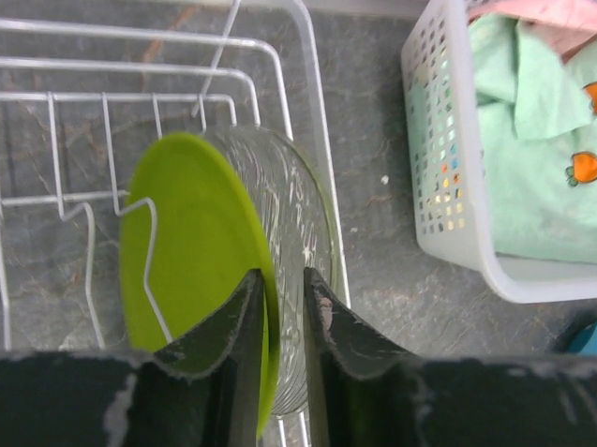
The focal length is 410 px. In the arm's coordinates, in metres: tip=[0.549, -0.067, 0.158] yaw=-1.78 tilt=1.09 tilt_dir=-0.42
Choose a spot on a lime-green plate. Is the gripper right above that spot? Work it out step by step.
Lime-green plate: at (211, 245)
Where the gripper would land: (270, 278)
Offset right in the picture ~ -0.019 m
Offset up in the picture ~ 0.015 m
Picture right, in the arm's axes = (cos(yaw), sin(yaw)) = (cos(-1.78), sin(-1.78)) = (-0.208, -0.978)
Picture up, in the arm's axes = (-sin(yaw), cos(yaw)) = (0.978, -0.208)
Move = offset right * picture right + offset up * picture up = -0.019 * (-0.208, -0.978) + 0.015 * (0.978, -0.208) = (0.019, 0.015) m
New position = tip + move = (0.549, -0.067) + (0.019, 0.015) = (0.568, -0.052) m
Length of the move = sqrt(0.019**2 + 0.015**2) = 0.024 m
Lined up (within 0.02 m)? 0.024 >= 0.02, so no
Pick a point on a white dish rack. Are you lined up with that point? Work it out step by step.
White dish rack: at (206, 98)
Where the gripper would land: (270, 278)
Offset right in the picture ~ -0.006 m
Offset up in the picture ~ 0.136 m
Picture right, in the arm's axes = (cos(yaw), sin(yaw)) = (cos(-1.78), sin(-1.78)) = (-0.208, -0.978)
Picture up, in the arm's axes = (-sin(yaw), cos(yaw)) = (0.978, -0.208)
Move = offset right * picture right + offset up * picture up = -0.006 * (-0.208, -0.978) + 0.136 * (0.978, -0.208) = (0.134, -0.022) m
New position = tip + move = (0.549, -0.067) + (0.134, -0.022) = (0.683, -0.089) m
Length of the move = sqrt(0.134**2 + (-0.022)**2) = 0.136 m
Lined up (within 0.02 m)? 0.136 >= 0.02, so no
